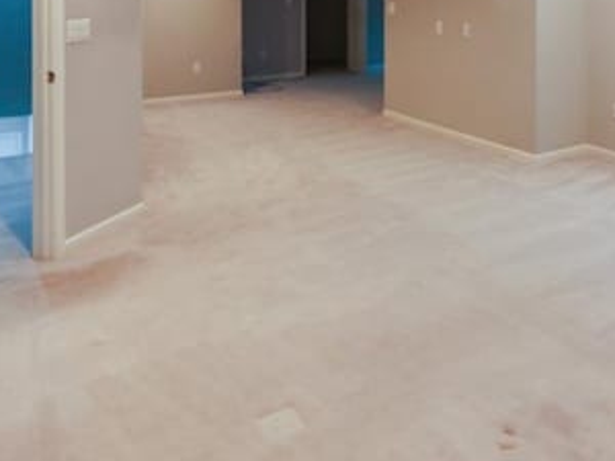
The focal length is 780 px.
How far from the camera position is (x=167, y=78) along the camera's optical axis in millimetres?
9366

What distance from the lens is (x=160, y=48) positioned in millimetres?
9239

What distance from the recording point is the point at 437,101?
7.11 metres

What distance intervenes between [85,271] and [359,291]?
1.38m

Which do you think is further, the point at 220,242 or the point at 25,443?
the point at 220,242

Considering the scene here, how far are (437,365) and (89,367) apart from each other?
1.26 m

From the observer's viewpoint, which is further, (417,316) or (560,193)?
(560,193)

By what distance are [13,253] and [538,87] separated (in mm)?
3829

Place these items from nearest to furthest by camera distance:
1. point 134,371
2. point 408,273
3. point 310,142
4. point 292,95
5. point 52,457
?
1. point 52,457
2. point 134,371
3. point 408,273
4. point 310,142
5. point 292,95

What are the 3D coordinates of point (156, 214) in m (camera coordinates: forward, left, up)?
(4.90, 0.89, 0.11)

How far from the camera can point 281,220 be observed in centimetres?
469

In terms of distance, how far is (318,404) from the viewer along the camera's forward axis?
2.63 meters

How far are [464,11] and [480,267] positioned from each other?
3486mm

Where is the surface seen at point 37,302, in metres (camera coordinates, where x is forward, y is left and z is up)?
(3.65, 1.16, -0.30)

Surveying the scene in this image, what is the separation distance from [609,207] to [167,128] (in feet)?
14.8

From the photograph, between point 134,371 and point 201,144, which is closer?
point 134,371

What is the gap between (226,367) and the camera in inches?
115

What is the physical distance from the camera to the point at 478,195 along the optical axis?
16.8ft

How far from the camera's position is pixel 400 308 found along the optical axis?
3.37m

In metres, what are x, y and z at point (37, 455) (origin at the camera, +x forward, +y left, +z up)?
(2.45, 0.76, -0.65)

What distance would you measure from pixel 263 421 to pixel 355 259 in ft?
5.10

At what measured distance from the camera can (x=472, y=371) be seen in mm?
2791

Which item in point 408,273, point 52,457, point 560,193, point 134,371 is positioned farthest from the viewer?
point 560,193
